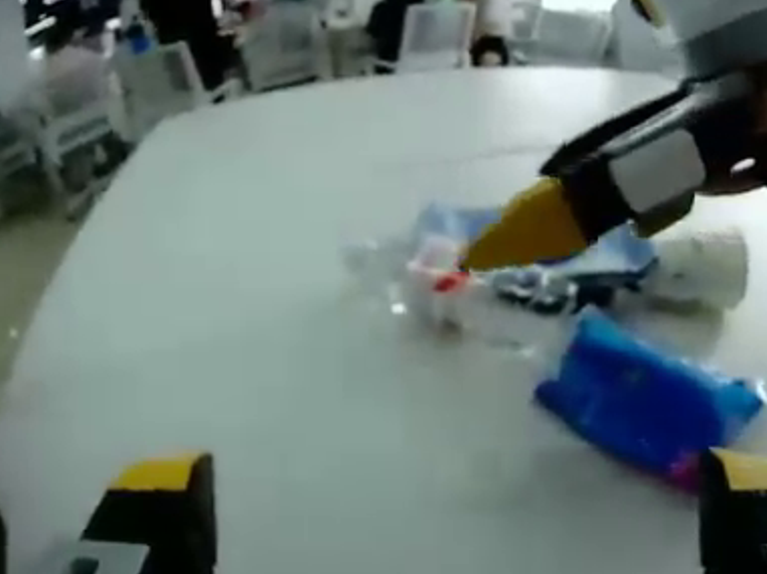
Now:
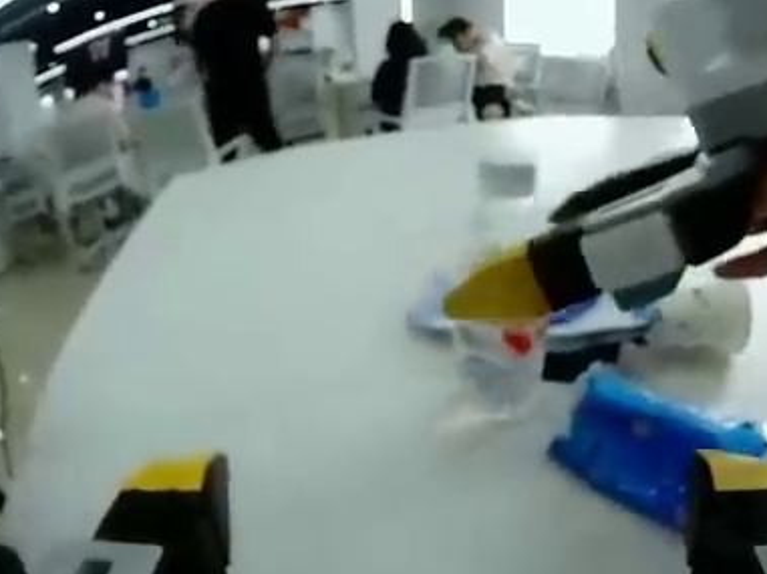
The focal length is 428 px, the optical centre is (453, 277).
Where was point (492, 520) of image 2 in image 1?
[477, 465]
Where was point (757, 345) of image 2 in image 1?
[752, 298]
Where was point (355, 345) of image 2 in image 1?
[341, 282]
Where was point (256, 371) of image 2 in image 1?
[239, 308]
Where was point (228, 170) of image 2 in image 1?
[217, 112]
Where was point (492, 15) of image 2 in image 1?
out of view
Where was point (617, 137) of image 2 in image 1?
[615, 90]
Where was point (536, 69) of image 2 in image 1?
[536, 21]
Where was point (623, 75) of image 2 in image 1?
[624, 32]
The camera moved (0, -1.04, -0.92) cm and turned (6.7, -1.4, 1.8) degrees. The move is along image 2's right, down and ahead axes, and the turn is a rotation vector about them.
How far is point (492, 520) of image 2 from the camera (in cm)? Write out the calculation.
Same point in image 1: (477, 465)
Lens distortion: too large to triangulate
Estimated depth ≈ 21.7 cm
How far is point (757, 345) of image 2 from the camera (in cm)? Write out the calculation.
Same point in image 1: (752, 298)
Lens distortion: too large to triangulate
Estimated depth ≈ 32.4 cm
